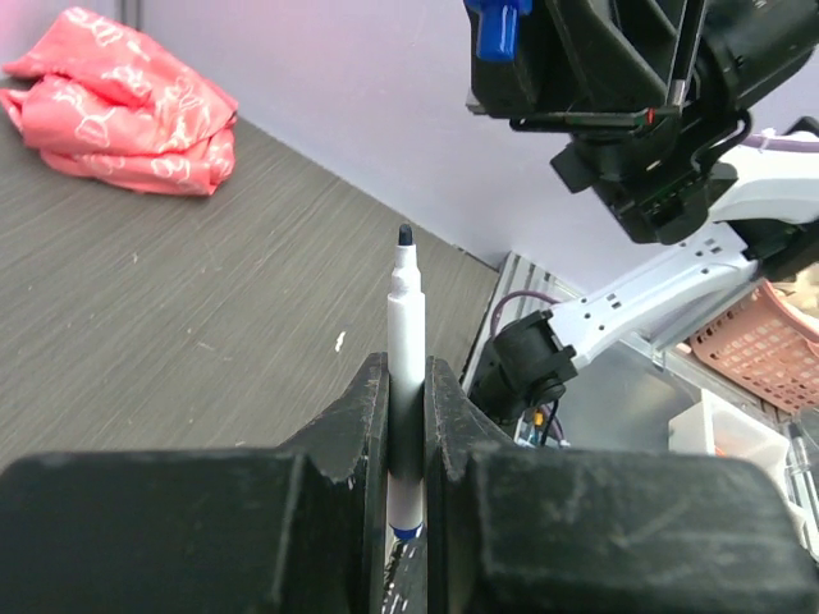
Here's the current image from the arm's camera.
What is the maximum extent of the white pen? (Unit: millimeters)
Answer:
81 mm.
camera to the white pen distance pls
(Unit: millimeters)
Answer:
117 mm.
